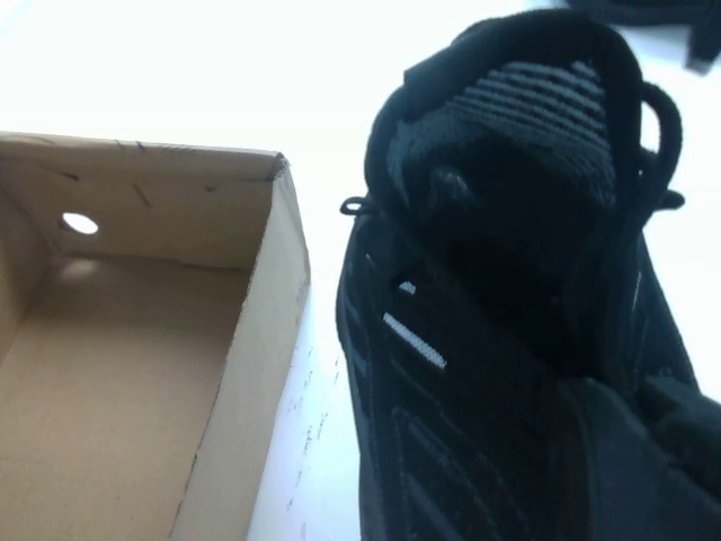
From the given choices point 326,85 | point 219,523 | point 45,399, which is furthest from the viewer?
point 326,85

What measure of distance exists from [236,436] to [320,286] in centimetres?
17.6

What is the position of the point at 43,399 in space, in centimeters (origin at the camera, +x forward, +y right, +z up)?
(45.9, -20.8, -7.6)

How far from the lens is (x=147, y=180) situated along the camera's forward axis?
43.5 cm

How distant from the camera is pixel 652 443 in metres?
0.09

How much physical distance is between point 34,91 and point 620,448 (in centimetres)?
68.2

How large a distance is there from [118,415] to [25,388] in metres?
0.07

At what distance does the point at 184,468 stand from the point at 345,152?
0.29 meters

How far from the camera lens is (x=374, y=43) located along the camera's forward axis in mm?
656

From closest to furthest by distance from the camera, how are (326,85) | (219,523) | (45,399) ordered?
(219,523) < (45,399) < (326,85)

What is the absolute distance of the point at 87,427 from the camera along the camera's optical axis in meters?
0.45

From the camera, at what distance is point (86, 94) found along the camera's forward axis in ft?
2.10

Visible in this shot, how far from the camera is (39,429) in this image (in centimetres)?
44.7

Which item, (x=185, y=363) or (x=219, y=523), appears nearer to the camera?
(x=219, y=523)

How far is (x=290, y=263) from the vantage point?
17.74 inches

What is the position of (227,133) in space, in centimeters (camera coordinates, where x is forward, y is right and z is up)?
(60.0, -11.3, 13.3)

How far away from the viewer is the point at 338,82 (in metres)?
0.63

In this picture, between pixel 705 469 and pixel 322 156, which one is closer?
pixel 705 469

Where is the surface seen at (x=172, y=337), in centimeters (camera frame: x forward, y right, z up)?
(47.9, -12.8, -3.7)

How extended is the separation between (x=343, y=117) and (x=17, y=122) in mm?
294

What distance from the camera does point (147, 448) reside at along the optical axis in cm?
43.6

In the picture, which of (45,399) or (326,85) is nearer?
(45,399)

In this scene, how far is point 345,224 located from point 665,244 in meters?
0.24
